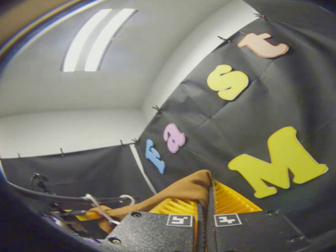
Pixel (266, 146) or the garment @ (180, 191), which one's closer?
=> The garment @ (180, 191)
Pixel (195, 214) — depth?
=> 7.4 cm
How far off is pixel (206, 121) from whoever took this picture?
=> 64.3 cm
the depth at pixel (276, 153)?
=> 36.7 cm
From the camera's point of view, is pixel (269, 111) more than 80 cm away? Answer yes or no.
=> No
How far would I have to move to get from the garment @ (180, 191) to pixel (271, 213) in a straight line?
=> 8.2 cm
